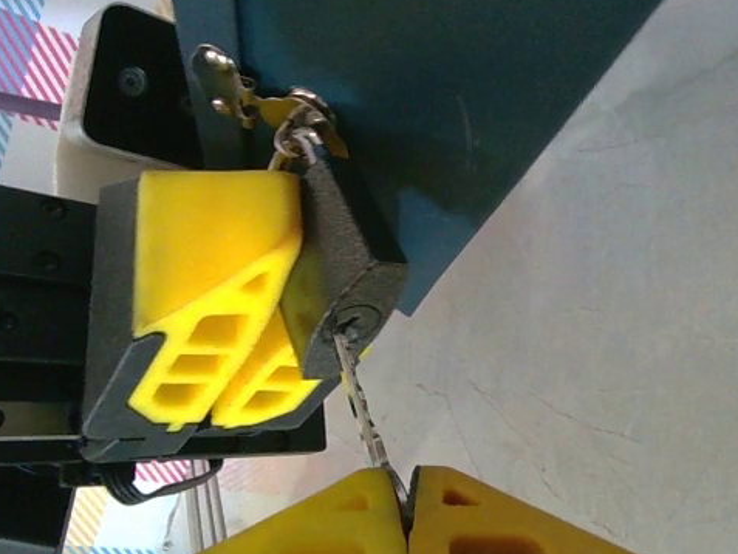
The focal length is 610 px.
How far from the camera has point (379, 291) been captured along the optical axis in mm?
102

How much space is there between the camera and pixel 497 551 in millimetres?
71

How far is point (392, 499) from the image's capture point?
7.9 centimetres

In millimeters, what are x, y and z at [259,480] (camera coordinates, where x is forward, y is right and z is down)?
(457, -82, 152)

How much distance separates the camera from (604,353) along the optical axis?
182 millimetres

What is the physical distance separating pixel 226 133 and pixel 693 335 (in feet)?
0.418

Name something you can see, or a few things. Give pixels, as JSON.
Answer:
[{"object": "key", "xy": [361, 406]}, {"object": "blue tin", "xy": [451, 27]}]

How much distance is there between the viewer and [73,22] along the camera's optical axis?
56.1 cm

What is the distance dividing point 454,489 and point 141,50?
15.8 cm

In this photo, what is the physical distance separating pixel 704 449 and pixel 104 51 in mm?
192

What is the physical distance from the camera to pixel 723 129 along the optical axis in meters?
0.163

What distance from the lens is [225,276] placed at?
0.109 metres

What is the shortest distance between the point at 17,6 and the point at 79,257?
19.96 inches

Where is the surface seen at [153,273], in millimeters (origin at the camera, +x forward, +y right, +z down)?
(112, -39, -1)

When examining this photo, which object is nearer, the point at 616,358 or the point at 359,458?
the point at 616,358

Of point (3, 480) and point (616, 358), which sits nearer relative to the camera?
point (616, 358)

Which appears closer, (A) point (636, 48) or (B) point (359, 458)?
(A) point (636, 48)

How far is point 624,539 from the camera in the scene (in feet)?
0.522
